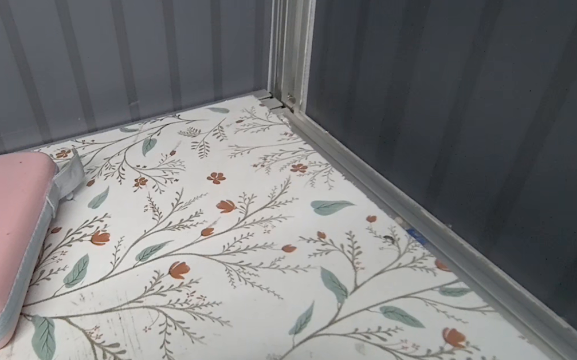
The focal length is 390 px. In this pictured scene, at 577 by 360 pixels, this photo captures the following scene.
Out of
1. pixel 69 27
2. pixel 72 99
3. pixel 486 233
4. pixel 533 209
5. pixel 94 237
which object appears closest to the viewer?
pixel 94 237

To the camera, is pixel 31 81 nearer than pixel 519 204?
No

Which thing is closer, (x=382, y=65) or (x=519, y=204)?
(x=519, y=204)

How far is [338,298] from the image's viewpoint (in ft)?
0.872

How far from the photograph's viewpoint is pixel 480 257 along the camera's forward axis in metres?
0.343

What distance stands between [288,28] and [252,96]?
8.4cm

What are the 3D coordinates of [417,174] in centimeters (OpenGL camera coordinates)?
(10.7, 0.3, -39.8)

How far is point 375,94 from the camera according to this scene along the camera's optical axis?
42.2 cm

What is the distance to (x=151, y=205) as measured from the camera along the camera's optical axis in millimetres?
324

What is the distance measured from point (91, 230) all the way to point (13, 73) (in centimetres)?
20.5

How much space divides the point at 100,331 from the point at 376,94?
32.6 cm

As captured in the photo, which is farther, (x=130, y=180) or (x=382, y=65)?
(x=382, y=65)

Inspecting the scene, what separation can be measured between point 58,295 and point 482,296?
27.9 centimetres

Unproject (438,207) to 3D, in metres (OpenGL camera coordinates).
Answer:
(0.120, -0.024, -0.383)

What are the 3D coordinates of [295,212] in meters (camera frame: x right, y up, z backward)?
(0.002, -0.026, -0.333)

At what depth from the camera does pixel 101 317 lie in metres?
0.227

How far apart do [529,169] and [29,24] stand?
0.436 meters

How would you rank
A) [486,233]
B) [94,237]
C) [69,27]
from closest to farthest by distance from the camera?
[94,237] < [486,233] < [69,27]

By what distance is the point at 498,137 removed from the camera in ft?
1.079

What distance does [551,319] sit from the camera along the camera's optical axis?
0.972ft

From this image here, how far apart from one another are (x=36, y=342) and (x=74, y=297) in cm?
3.8

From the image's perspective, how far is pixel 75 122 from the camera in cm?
41.8

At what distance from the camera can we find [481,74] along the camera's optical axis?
329 millimetres
